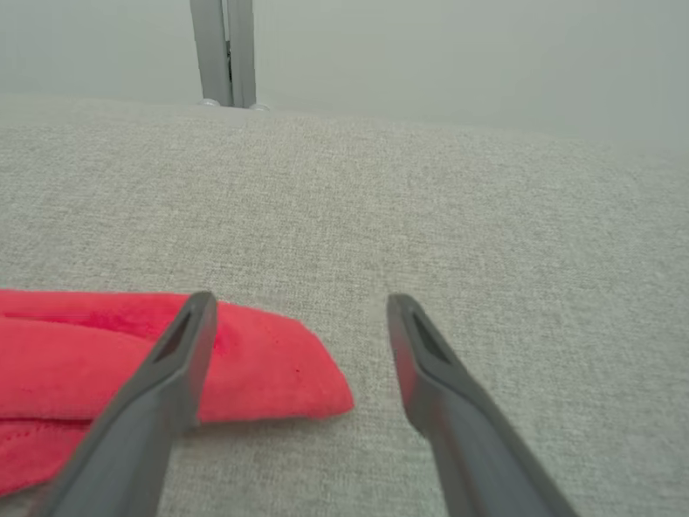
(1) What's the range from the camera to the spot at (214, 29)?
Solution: 524 mm.
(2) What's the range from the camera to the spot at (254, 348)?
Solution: 123 mm.
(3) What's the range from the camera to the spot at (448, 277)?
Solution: 184 mm.
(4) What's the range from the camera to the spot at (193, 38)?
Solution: 530 mm.
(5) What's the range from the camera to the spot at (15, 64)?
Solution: 541 mm.
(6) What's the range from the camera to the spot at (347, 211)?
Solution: 213 mm.
